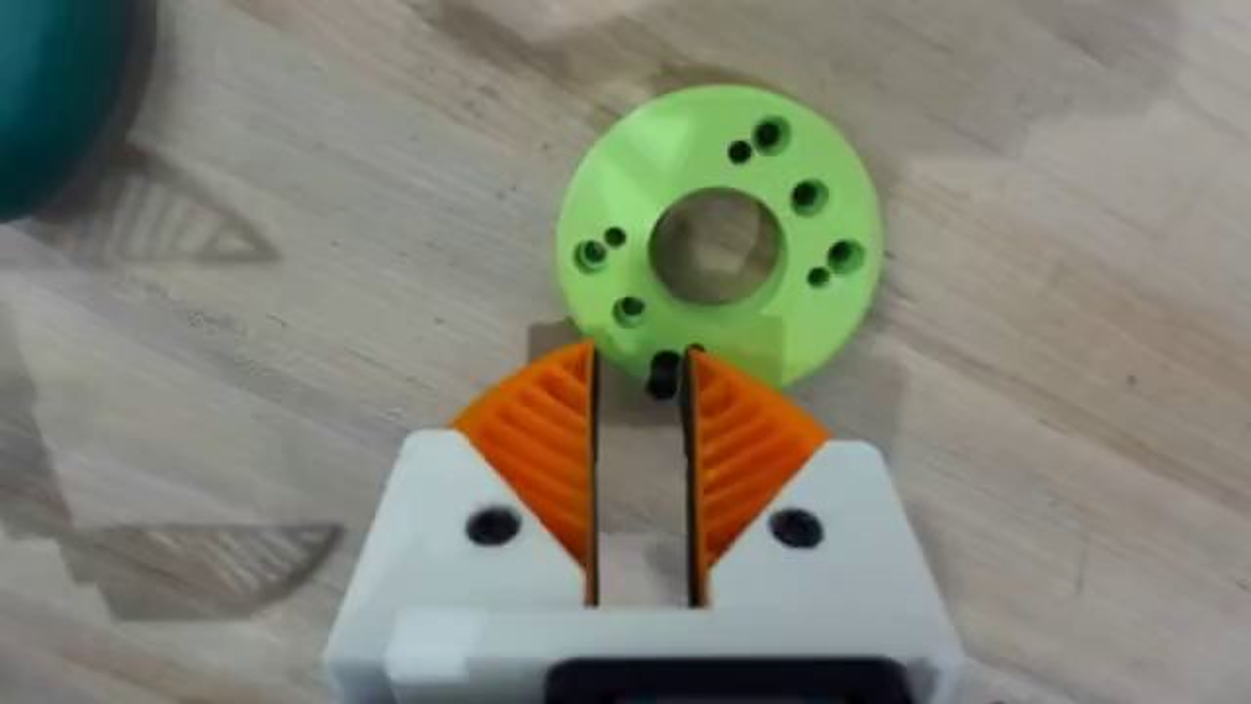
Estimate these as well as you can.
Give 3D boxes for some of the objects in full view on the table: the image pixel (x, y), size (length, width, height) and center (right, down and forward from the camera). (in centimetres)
green plastic ring: [775, 149]; [8.9, 7.9, 1.9]; [2.7, -3.3, 20.6] cm

